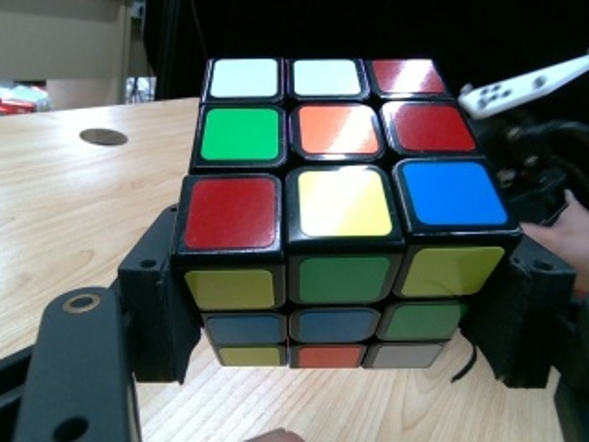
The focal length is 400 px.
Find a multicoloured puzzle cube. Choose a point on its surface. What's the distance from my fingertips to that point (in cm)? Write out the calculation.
Where the fingertips would meet: pixel (316, 247), depth: about 11.4 cm
Multicoloured puzzle cube: pixel (346, 227), depth: about 7.1 cm
Forward = object depth - fingertip depth = 7.1 - 11.4 = -4.3 cm
Right of the fingertips: about 0.2 cm
Down from the fingertips: about -0.6 cm
Total distance = sqrt(forward^2 + right^2 + down^2) = sqrt((-4.3)^2 + 0.2^2 + (-0.6)^2) = 4.3 cm
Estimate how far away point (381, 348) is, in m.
0.10
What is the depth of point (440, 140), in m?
0.08
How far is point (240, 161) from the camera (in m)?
0.08
